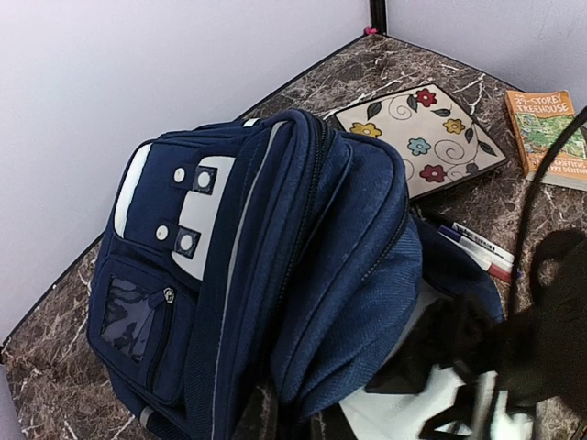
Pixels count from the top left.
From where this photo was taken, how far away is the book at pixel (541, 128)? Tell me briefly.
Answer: Along the camera's viewing axis, the book at pixel (541, 128) is 38.3 cm out.
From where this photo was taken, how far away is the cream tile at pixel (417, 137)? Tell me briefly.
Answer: Along the camera's viewing axis, the cream tile at pixel (417, 137) is 44.3 cm out.
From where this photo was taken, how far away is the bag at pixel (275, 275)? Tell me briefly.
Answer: Along the camera's viewing axis, the bag at pixel (275, 275) is 9.9 cm out.
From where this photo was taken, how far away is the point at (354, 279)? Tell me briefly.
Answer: Along the camera's viewing axis, the point at (354, 279) is 9.1 cm out.
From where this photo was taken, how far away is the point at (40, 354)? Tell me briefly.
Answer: Along the camera's viewing axis, the point at (40, 354) is 39.9 cm out.
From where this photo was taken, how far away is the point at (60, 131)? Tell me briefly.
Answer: Along the camera's viewing axis, the point at (60, 131) is 37.3 cm out.
